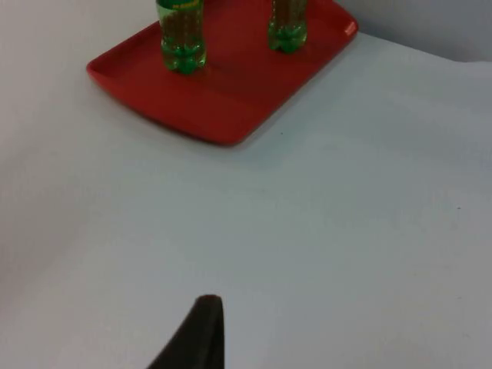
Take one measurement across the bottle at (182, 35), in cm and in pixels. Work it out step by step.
Physical span ≈ 5.3 cm
Edges: (162, 37), (202, 35)
Span in the image = sqrt((202 - 162)^2 + (37 - 35)^2) = 40 px
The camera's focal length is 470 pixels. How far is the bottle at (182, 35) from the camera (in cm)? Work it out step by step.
Distance = focal length * physical span / span in the image = 470 * 5.3 / 40 = 62.3 cm
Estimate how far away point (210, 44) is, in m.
0.71
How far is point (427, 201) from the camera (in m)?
0.51
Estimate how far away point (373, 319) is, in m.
0.42
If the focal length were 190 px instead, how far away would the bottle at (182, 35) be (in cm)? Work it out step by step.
Distance = focal length * physical span / span in the image = 190 * 5.3 / 40 = 25.2 cm
